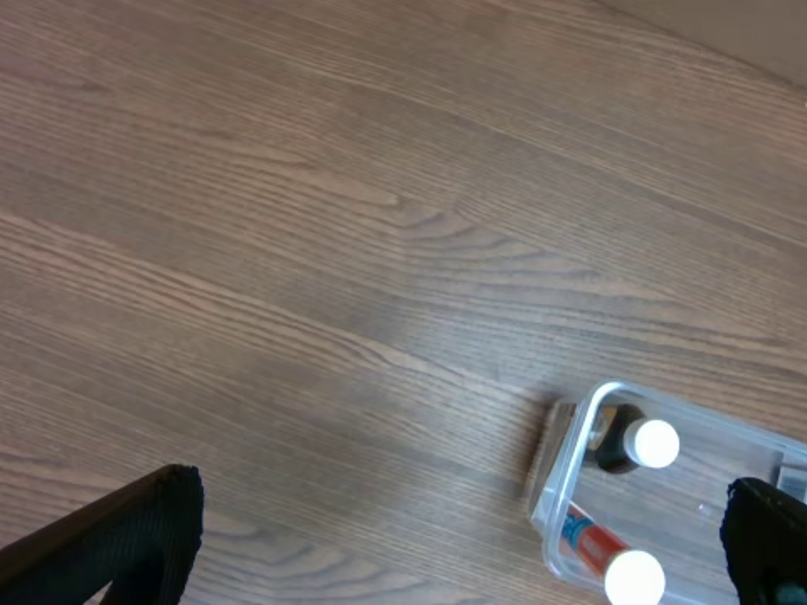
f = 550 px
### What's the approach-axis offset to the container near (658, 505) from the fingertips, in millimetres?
roughly 266 mm

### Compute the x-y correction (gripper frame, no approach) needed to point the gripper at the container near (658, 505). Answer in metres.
right by 0.166 m, down by 0.281 m

